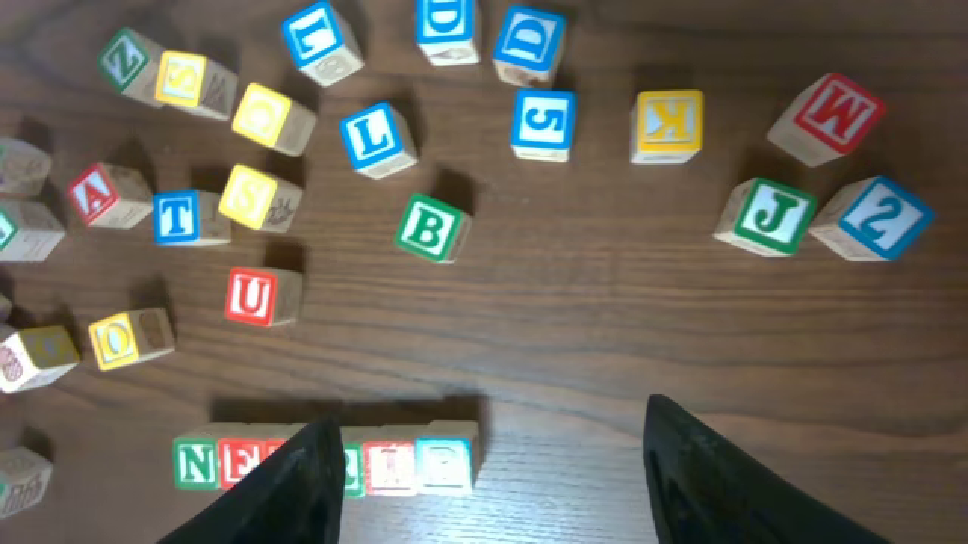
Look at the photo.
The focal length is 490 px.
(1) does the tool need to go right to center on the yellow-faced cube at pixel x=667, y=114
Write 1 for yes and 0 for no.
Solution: 1
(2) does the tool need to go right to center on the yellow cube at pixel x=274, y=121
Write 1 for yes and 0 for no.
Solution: 0
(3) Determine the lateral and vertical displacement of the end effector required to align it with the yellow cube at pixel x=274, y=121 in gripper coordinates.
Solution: Go 11.8 cm left and 3.2 cm up.
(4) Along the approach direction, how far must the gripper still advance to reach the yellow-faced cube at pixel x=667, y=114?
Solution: The yellow-faced cube at pixel x=667, y=114 is 18.0 cm ahead.
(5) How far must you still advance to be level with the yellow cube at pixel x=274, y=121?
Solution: Approx. 21.6 cm.
